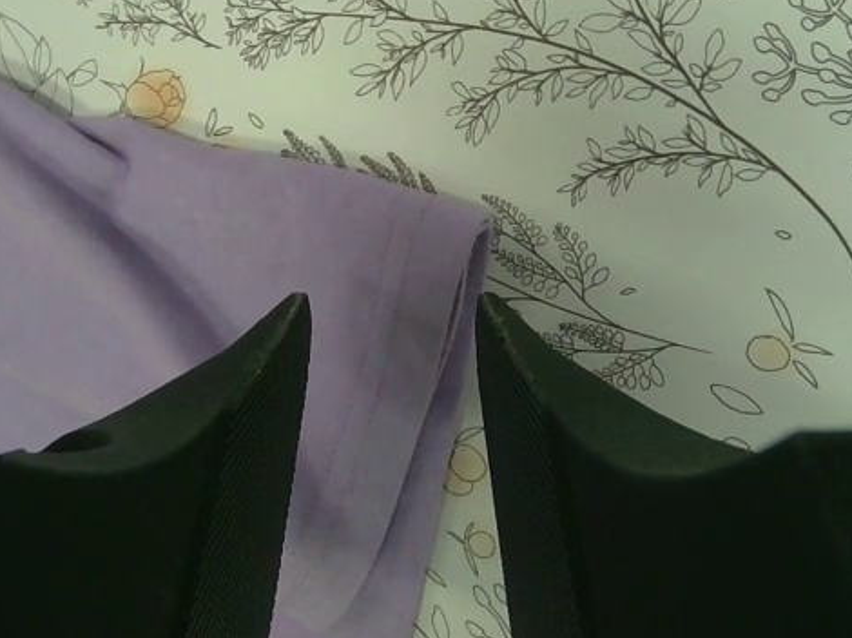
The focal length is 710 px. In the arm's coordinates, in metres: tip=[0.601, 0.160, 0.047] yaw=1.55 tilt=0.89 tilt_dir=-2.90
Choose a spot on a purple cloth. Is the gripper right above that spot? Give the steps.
Purple cloth: pixel (28, 267)
Going straight down, the gripper lands at: (417, 295)
Error right in the picture ≈ -0.114 m
Error up in the picture ≈ 0.004 m
Picture right, in the arm's axes = (cos(yaw), sin(yaw)) = (cos(1.55), sin(1.55)) = (0.021, 1.000)
Picture up, in the arm's axes = (-sin(yaw), cos(yaw)) = (-1.000, 0.021)
Move = error right * picture right + error up * picture up = -0.114 * (0.021, 1.000) + 0.004 * (-1.000, 0.021) = (-0.006, -0.114) m
Target = tip + move = (0.601, 0.160) + (-0.006, -0.114) = (0.595, 0.046) m
Distance to move = sqrt((-0.006)^2 + (-0.114)^2) = 0.114 m
Lined up (within 0.02 m)? 0.114 >= 0.02, so no
